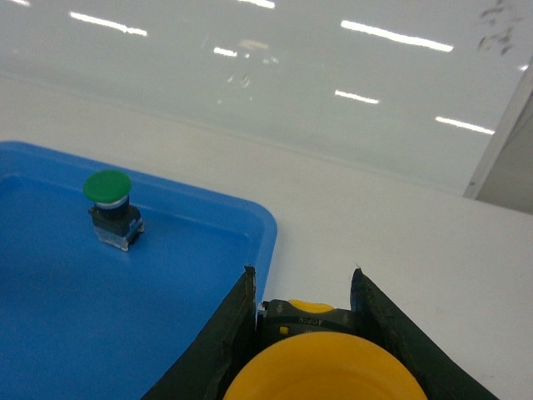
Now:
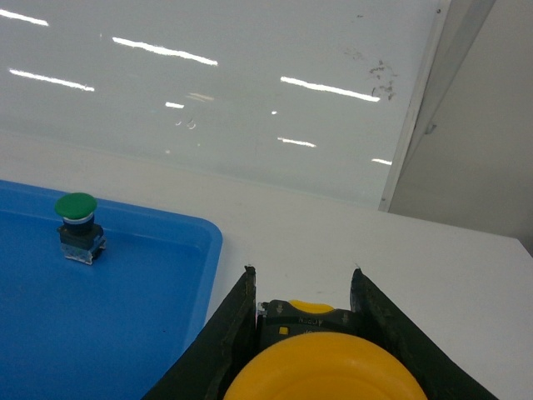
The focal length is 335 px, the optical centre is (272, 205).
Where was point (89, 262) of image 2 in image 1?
[125, 248]
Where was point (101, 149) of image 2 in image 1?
[145, 107]
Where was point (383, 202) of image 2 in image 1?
[471, 186]
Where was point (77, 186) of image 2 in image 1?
[118, 152]
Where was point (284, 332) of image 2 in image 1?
moved
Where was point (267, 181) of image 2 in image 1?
[331, 152]
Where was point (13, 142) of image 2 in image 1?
[55, 97]
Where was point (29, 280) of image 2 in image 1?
[61, 265]
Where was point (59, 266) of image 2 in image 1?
[93, 250]
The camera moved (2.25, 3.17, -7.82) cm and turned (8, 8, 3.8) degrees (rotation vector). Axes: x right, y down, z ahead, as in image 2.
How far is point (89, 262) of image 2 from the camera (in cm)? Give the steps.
Match in image 1: (125, 248)
Lens distortion: small
Without the rotation = (125, 248) rotated by (-8, -8, -3.8) degrees = (64, 315)
Shift in y = 315 - 262 = 53 px
Pixels from centre = 315 - 205 = 110 px
Depth = (focal length · move down - pixels from centre · move ahead) / shift = (335 · 3.17 - 110 · (-7.82)) / 53 = (1061.95 - (-860.2)) / 53 = 1922.15 / 53 = 36.3 cm
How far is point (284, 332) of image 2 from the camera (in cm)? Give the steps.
Match in image 1: it moved, so can't triangulate
Estimated depth ≈ 8.4 cm
